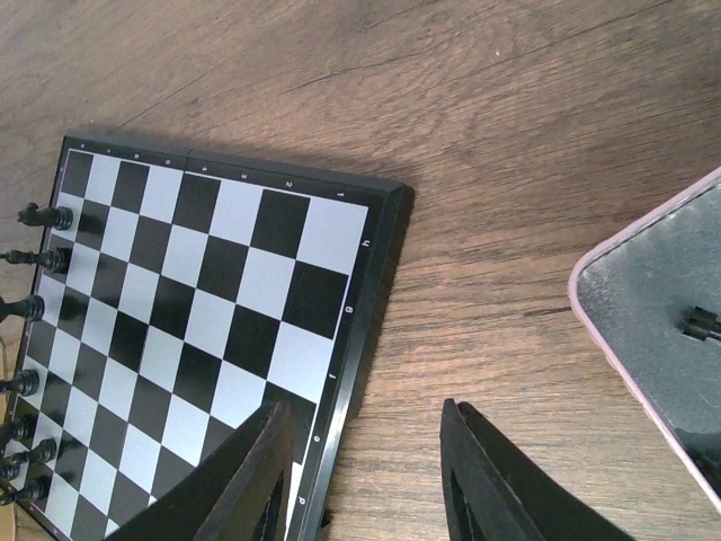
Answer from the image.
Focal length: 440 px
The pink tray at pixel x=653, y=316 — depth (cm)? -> ~16.1 centimeters
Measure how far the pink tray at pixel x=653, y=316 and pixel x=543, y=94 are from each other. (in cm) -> ~10.0 centimeters
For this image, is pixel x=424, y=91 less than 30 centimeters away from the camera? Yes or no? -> yes
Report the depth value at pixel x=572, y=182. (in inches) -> ~7.0 inches
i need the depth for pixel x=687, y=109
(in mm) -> ~162 millimeters
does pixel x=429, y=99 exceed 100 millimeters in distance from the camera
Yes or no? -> yes
